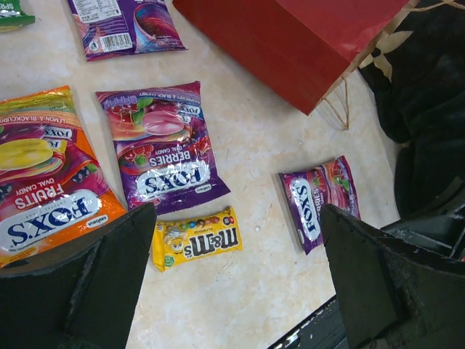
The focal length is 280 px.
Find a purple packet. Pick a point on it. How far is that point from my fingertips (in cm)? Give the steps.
Where the fingertips would meet: pixel (238, 211), depth ≈ 14.9 cm
Purple packet: pixel (157, 123), depth ≈ 35.9 cm
Forward = object depth - fingertip depth = 35.9 - 14.9 = 21.0 cm
Right of the fingertips ≈ -10.1 cm
Down from the fingertips ≈ -8.4 cm
Distance = sqrt(forward^2 + right^2 + down^2) = sqrt(21.0^2 + (-10.1)^2 + (-8.4)^2) = 24.8 cm
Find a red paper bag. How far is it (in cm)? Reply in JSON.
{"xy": [298, 45], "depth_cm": 32.5}
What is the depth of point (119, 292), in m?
0.106
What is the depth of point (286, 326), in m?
0.430
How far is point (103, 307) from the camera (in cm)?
9.3
